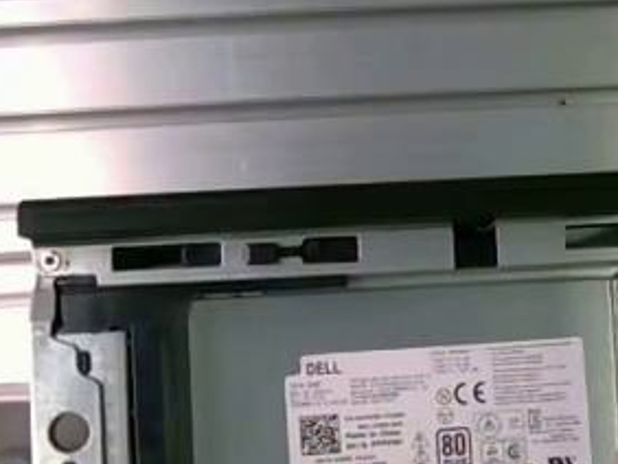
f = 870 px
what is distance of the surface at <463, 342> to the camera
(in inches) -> 9 inches
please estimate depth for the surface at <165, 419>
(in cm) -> 22 centimetres
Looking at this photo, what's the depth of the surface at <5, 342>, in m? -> 0.38 metres
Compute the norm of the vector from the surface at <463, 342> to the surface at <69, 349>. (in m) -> 0.10 metres
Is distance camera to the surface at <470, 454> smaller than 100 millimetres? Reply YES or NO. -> NO
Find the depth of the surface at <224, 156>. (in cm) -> 39 centimetres
